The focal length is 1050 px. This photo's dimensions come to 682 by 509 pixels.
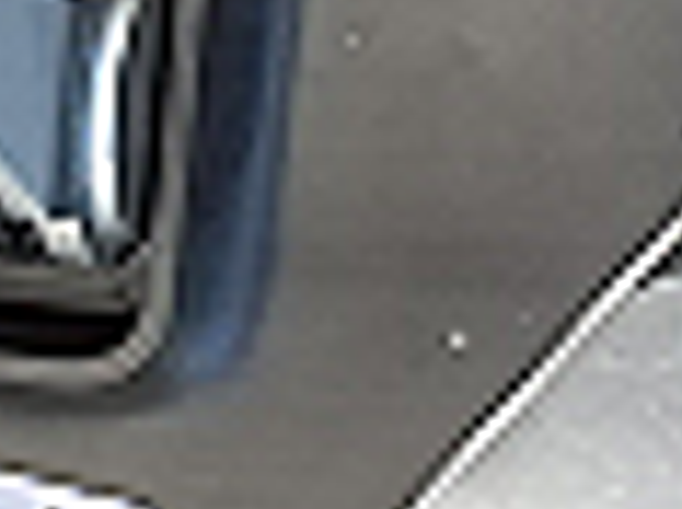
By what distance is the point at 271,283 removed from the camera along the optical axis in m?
0.394

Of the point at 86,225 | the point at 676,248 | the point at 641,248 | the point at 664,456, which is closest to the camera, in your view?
the point at 86,225

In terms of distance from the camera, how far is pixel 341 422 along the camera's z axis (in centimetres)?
39.3

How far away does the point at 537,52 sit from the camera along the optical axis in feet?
1.268

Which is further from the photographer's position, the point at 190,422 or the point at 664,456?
the point at 664,456

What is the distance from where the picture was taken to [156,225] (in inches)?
14.80

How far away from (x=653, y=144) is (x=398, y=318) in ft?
0.344

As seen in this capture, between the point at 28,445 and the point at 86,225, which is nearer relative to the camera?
the point at 86,225

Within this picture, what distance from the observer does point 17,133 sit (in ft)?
1.038

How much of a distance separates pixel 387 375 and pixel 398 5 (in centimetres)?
13.5

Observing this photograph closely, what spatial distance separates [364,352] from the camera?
0.391 meters

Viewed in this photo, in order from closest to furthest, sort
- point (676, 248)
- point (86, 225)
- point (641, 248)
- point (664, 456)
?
point (86, 225) → point (641, 248) → point (676, 248) → point (664, 456)

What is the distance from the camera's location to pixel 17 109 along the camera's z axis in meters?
0.315

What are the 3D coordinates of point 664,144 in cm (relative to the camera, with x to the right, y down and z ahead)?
(10.8, -3.9, 38.3)

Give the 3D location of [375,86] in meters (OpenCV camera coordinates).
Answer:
(0.012, -0.062, 0.390)

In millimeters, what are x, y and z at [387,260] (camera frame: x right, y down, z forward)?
(15, 2, 390)

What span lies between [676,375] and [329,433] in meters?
0.357

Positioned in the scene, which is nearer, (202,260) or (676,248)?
(202,260)

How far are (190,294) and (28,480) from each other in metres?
0.106

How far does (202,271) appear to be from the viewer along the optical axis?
0.388 metres

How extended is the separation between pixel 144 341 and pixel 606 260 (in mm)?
163

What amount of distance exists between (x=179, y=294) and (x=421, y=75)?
120 mm

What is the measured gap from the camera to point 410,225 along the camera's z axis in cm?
38.9
